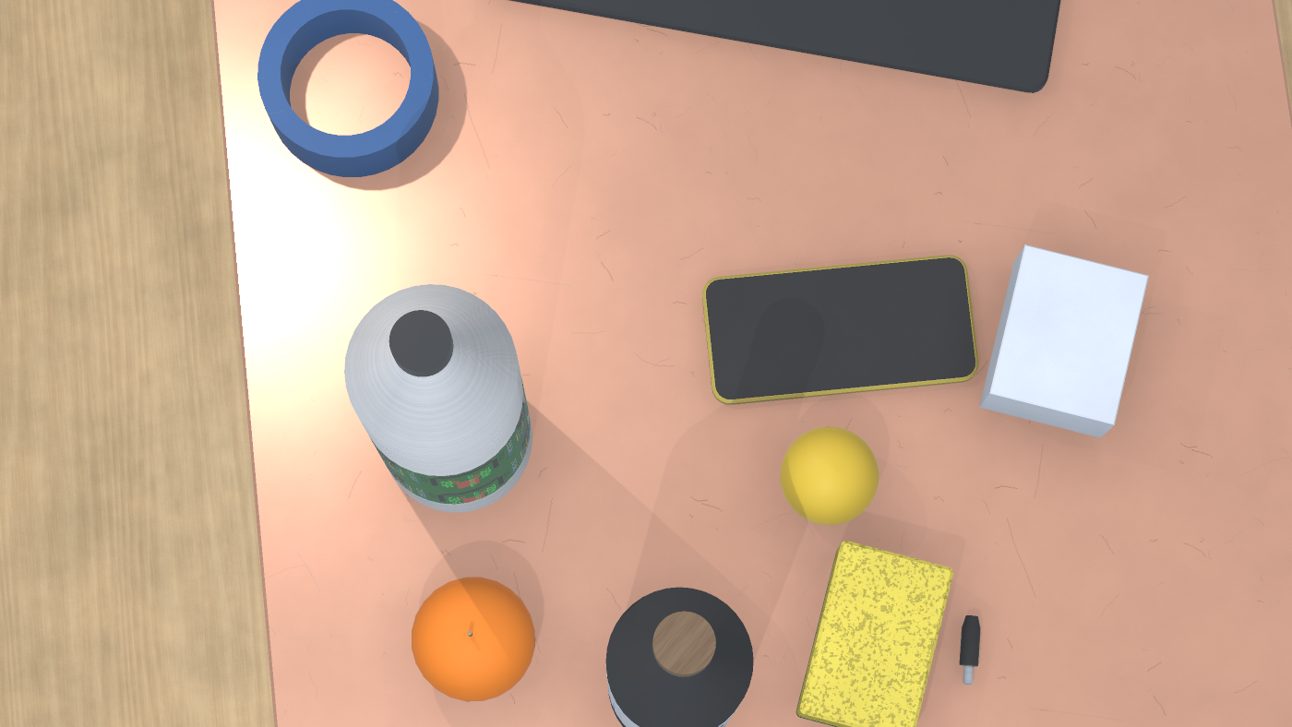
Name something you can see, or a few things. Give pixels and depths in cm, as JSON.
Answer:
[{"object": "plug", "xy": [970, 647], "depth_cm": 165.6}]

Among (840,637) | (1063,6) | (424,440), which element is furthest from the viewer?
(1063,6)

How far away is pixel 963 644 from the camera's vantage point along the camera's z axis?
65.30 inches

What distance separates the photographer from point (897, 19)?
1.721 m

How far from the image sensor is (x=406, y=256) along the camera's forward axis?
5.595 ft

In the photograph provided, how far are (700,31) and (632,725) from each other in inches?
17.12

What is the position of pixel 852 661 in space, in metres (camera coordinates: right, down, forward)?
(0.117, 0.168, 1.627)

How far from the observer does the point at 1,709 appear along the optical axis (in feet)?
7.524

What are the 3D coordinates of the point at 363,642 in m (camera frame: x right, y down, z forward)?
(-0.164, 0.162, 1.665)

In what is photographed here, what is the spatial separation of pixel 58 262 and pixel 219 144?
0.535ft

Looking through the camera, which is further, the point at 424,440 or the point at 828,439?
the point at 828,439

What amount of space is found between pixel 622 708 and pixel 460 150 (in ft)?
1.309

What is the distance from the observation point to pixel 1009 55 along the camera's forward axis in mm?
1718

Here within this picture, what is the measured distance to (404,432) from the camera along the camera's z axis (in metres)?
1.438

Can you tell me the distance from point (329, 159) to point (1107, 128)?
464 mm

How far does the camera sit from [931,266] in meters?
1.698

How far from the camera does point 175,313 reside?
92.56 inches
